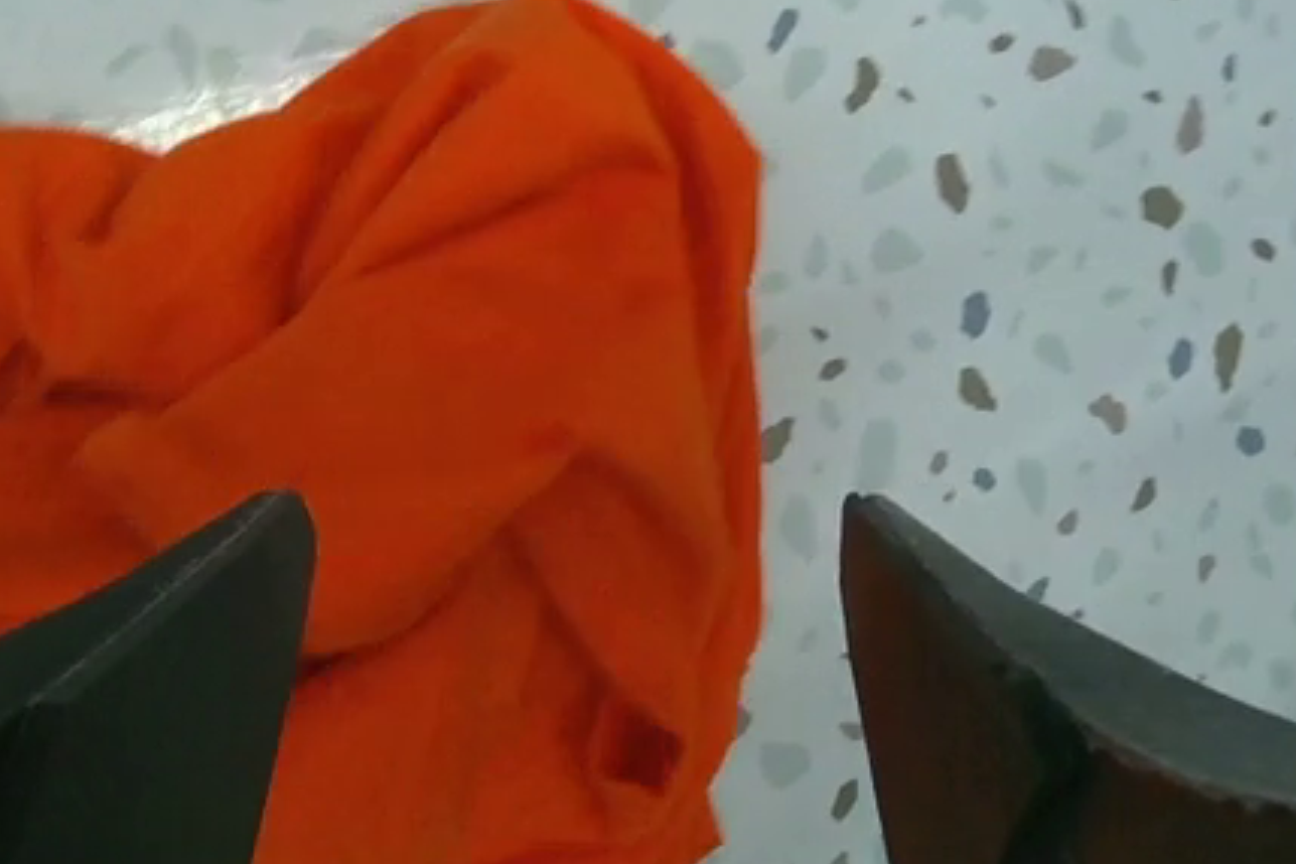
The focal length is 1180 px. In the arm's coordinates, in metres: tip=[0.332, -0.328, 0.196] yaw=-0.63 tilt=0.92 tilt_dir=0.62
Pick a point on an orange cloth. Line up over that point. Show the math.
Orange cloth: at (430, 297)
Spot straight below the gripper: (383, 445)
Error right in the picture ~ 0.012 m
Error up in the picture ~ 0.032 m
Picture right, in the arm's axes = (cos(yaw), sin(yaw)) = (cos(-0.63), sin(-0.63)) = (0.808, -0.589)
Picture up, in the arm's axes = (-sin(yaw), cos(yaw)) = (0.589, 0.808)
Move = error right * picture right + error up * picture up = 0.012 * (0.808, -0.589) + 0.032 * (0.589, 0.808) = (0.029, 0.019) m
New position = tip + move = (0.332, -0.328) + (0.029, 0.019) = (0.361, -0.309) m
Length of the move = sqrt(0.029**2 + 0.019**2) = 0.035 m
Lined up before moving (within 0.02 m)? 0.035 >= 0.02, so no
